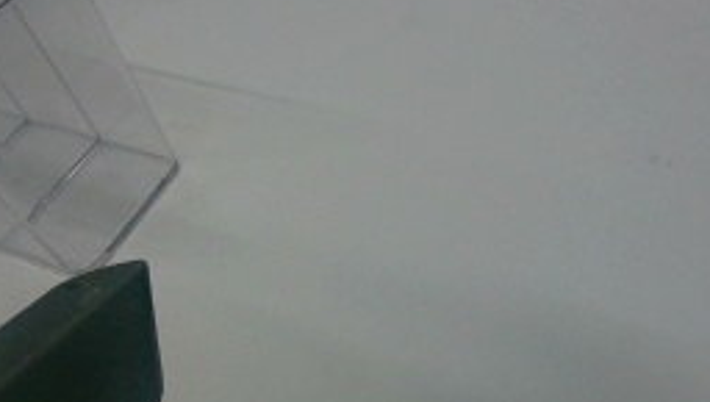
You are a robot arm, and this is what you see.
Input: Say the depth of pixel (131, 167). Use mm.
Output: Roughly 224 millimeters
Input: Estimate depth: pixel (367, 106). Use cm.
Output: Roughly 24.7 centimeters
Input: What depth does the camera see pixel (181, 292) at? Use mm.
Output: Roughly 202 millimeters
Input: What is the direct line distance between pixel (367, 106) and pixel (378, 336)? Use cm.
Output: Roughly 10.4 centimeters
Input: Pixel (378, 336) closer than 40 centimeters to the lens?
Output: Yes
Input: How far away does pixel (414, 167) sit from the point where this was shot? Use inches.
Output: Roughly 8.7 inches
